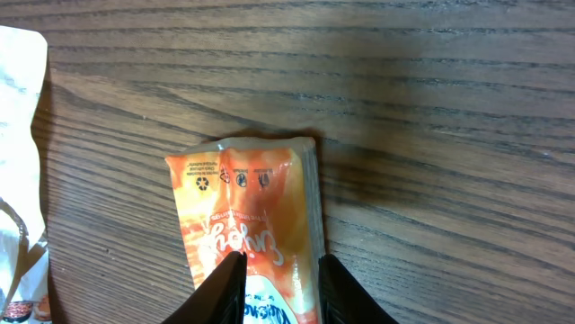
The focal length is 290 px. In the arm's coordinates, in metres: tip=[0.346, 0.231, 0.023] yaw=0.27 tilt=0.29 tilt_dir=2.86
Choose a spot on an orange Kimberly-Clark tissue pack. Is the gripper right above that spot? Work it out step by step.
Orange Kimberly-Clark tissue pack: pixel (246, 188)
Where the gripper would land: (284, 268)
Error right in the picture ≈ -0.012 m
Error up in the picture ≈ 0.026 m
Picture right, in the arm's axes = (cos(yaw), sin(yaw)) = (cos(0.27), sin(0.27)) = (0.964, 0.267)
Picture up, in the arm's axes = (-sin(yaw), cos(yaw)) = (-0.267, 0.964)
Move = error right × picture right + error up × picture up = -0.012 × (0.964, 0.267) + 0.026 × (-0.267, 0.964) = (-0.019, 0.022) m
Goal = tip + move = (0.346, 0.231) + (-0.019, 0.022) = (0.327, 0.253) m
Length of the move = √((-0.019)² + 0.022²) = 0.029 m
Lined up (within 0.02 m)? 0.029 ≥ 0.02, so no
